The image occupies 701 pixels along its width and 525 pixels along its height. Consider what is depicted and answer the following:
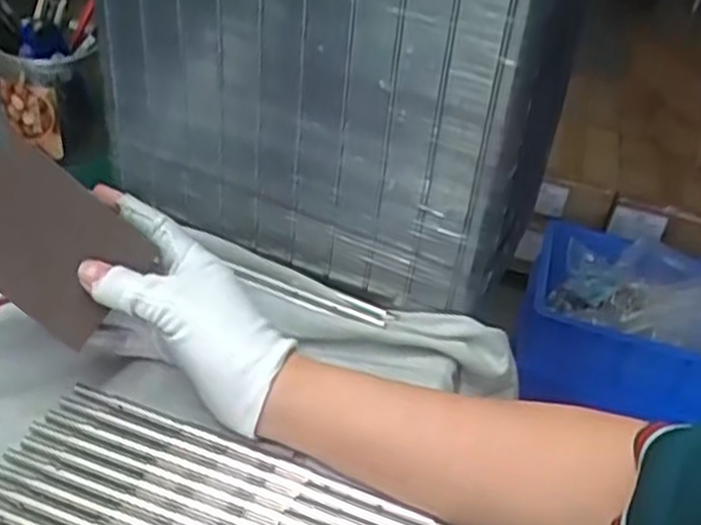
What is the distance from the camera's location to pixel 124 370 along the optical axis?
1.467ft

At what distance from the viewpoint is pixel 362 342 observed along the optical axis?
1.589 feet

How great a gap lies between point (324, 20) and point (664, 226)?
1305 millimetres

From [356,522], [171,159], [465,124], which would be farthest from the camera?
[171,159]

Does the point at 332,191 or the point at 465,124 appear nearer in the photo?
the point at 465,124

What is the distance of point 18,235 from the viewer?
396 millimetres

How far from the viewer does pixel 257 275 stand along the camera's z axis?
524mm

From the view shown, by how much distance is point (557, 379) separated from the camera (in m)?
1.304

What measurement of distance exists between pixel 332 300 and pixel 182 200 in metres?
0.127

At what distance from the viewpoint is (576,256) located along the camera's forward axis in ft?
4.576

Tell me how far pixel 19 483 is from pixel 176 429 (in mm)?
80

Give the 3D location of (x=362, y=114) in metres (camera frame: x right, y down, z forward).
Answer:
(0.007, -0.085, 0.455)

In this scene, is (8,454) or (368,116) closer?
(8,454)

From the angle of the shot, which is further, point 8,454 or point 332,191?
point 332,191

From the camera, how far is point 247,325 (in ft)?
1.336

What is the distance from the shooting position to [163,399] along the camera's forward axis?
431mm

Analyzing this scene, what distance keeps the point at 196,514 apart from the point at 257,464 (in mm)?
41

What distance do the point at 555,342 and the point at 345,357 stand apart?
83.8 centimetres

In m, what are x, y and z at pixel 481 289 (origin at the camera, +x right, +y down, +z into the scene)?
(0.079, 0.016, 0.487)

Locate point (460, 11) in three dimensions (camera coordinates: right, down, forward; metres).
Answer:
(0.055, -0.127, 0.407)

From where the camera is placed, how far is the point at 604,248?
144.1 centimetres

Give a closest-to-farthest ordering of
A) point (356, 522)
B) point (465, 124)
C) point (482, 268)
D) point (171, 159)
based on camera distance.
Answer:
point (356, 522), point (465, 124), point (482, 268), point (171, 159)

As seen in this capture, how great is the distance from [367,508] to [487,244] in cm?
16.6
